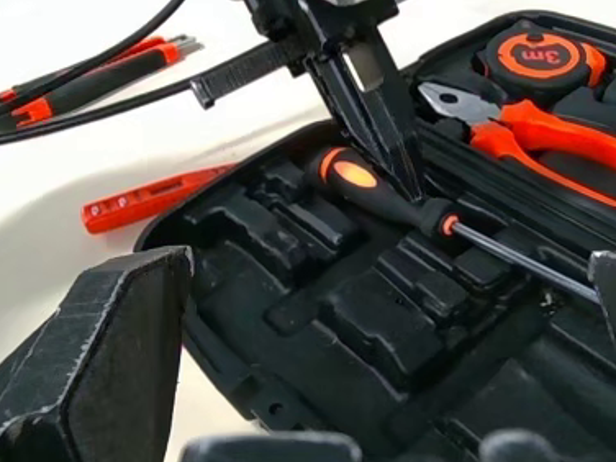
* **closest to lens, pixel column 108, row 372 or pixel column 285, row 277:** pixel column 108, row 372
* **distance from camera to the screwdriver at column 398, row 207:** 0.28 meters
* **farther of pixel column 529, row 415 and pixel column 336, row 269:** pixel column 336, row 269
